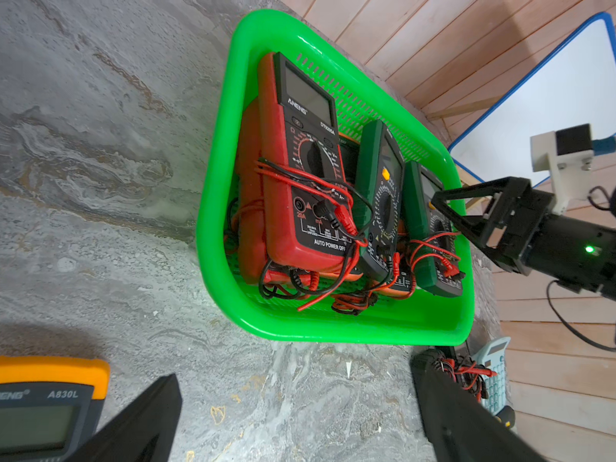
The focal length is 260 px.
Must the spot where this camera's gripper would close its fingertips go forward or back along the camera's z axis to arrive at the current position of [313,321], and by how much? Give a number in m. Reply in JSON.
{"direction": "forward", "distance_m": 0.097}

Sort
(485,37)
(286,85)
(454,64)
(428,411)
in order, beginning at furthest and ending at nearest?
(454,64) → (485,37) → (286,85) → (428,411)

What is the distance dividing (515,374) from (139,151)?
0.885 m

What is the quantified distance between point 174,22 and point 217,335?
0.305 m

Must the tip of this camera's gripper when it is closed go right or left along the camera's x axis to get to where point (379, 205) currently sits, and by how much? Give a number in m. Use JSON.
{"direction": "right", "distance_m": 0.080}

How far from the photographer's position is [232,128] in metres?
0.179

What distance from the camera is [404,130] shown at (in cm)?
34.6

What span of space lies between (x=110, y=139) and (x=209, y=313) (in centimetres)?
16.5

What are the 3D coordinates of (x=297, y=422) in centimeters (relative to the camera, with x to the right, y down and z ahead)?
(-1.1, 19.0, 27.0)

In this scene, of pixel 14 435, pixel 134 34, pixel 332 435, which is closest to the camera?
pixel 14 435

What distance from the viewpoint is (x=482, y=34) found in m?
0.463

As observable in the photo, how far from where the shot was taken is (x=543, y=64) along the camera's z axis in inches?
13.41

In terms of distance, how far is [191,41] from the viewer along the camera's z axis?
0.281 meters

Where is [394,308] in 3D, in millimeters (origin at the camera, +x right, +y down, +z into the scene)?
(123, 104, 369)

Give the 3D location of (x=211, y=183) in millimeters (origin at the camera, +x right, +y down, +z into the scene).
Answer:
(-61, -28, 162)

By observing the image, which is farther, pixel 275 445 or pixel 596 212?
pixel 596 212

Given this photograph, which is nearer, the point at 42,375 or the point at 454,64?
the point at 42,375

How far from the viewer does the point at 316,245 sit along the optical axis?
0.184 metres

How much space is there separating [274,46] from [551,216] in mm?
298

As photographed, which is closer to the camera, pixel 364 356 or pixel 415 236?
pixel 415 236

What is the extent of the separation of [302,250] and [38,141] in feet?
0.690

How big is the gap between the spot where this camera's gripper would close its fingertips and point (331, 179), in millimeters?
148

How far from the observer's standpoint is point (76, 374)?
0.155 m

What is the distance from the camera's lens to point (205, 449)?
213 millimetres

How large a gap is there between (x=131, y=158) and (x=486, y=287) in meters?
0.753

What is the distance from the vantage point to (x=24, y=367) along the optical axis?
14.3cm

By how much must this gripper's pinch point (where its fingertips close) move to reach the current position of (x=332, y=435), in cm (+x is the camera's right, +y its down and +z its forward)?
(3.1, 16.7, 19.9)
